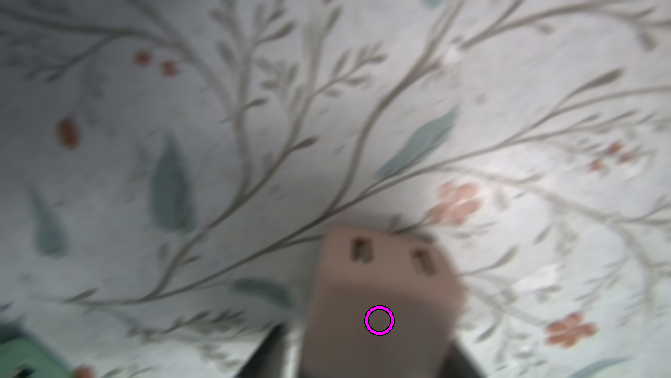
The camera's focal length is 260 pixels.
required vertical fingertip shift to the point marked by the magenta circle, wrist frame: up 1.2 inches
